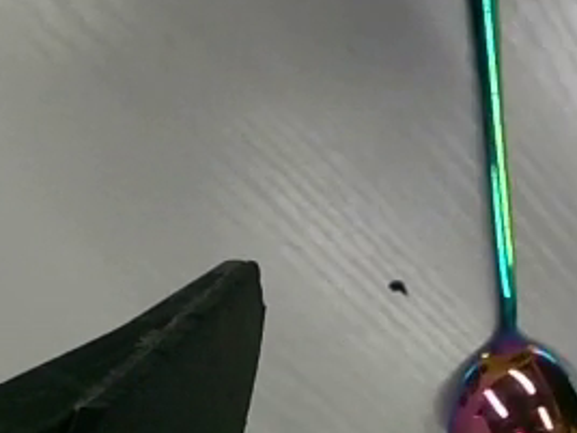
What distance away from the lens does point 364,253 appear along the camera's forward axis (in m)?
0.205

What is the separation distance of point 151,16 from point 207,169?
3.6cm

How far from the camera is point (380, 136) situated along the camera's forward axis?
191 mm

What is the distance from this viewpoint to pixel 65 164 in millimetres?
198

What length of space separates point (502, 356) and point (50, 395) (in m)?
0.147

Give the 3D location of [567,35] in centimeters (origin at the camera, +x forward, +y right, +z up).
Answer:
(17.8, 6.1, 4.0)

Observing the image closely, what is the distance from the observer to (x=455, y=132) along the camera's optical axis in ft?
0.622

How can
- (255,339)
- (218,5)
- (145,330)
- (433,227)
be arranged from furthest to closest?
(433,227) → (218,5) → (255,339) → (145,330)

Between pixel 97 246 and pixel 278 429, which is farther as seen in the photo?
pixel 278 429

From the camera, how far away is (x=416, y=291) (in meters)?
0.210

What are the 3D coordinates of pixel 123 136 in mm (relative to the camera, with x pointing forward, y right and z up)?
(194, -35, 18)

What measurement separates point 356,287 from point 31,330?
0.079 metres

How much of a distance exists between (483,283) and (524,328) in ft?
0.061

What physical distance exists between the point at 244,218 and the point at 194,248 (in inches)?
0.56

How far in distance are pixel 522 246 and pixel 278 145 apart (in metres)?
0.064

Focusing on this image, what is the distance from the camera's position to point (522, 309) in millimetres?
211

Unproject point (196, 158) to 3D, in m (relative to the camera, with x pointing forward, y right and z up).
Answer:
(0.195, -0.020, 0.013)

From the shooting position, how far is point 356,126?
0.190 metres

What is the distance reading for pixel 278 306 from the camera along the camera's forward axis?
0.700 ft

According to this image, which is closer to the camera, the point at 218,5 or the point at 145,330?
the point at 145,330

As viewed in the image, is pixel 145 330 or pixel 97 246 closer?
pixel 145 330

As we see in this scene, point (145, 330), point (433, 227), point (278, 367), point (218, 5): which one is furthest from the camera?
point (278, 367)

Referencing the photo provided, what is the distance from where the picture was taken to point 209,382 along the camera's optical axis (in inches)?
5.00
